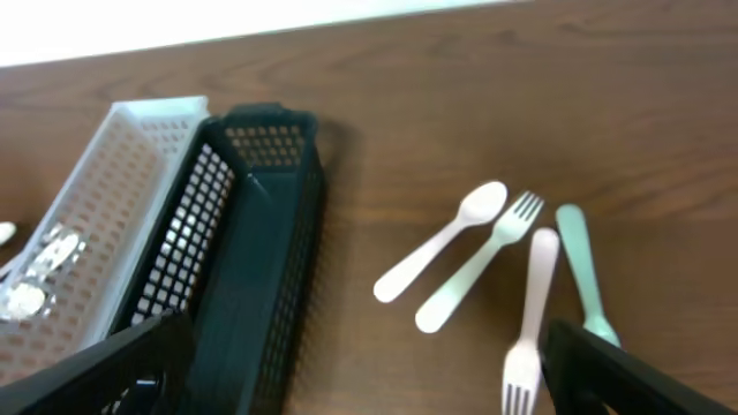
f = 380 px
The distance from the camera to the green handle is thirty-one centimetres.
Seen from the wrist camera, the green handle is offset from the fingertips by eighteen centimetres right.
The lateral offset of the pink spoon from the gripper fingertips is seven centimetres right.
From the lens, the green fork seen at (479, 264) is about thirty-three centimetres away.
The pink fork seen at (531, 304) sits twenty-six centimetres from the gripper's fingertips.
